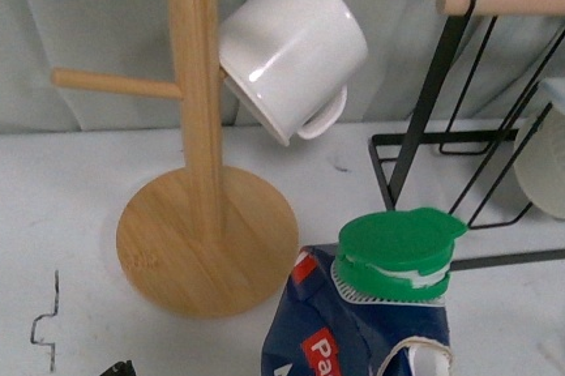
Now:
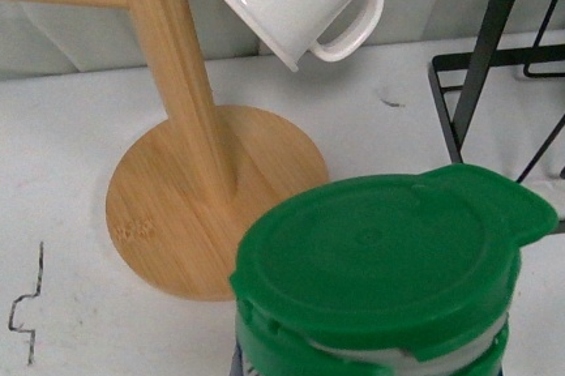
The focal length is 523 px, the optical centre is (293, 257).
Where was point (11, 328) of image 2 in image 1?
[33, 342]
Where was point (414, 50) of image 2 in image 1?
[357, 128]
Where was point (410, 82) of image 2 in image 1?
[355, 153]
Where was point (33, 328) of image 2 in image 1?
[53, 341]
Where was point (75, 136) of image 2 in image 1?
[81, 184]
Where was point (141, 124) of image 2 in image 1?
[139, 176]
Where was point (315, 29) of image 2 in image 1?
[305, 116]
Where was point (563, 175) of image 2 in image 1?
[469, 226]
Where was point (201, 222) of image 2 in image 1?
[197, 256]
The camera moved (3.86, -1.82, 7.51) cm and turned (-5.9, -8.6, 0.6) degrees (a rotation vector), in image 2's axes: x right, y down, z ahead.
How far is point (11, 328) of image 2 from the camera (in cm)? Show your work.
Same point in image 1: (33, 342)
Lens distortion: small
With the camera's turn undone = (33, 342) rotated by (5.9, 8.6, -0.6) degrees = (128, 286)
Disparity in x = 128 - 11 = 117 px
Pixels from centre = 128 - 293 = -165 px
Depth = (focal length * move right - pixels from centre * move ahead) / disparity = (523 * 3.86 - (-165) * 7.51) / 117 = (2018.78 - (-1239.15)) / 117 = 3257.93 / 117 = 27.8 cm
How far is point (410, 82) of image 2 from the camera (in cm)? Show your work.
Same point in image 1: (355, 153)
Lens distortion: small
With the camera's turn undone = (355, 153) rotated by (5.9, 8.6, -0.6) degrees = (438, 90)
Disparity in x = 438 - 410 = 28 px
Pixels from centre = 438 - 293 = 145 px
Depth = (focal length * move right - pixels from centre * move ahead) / disparity = (523 * 3.86 - 145 * 7.51) / 28 = (2018.78 - 1088.95) / 28 = 929.83 / 28 = 33.2 cm
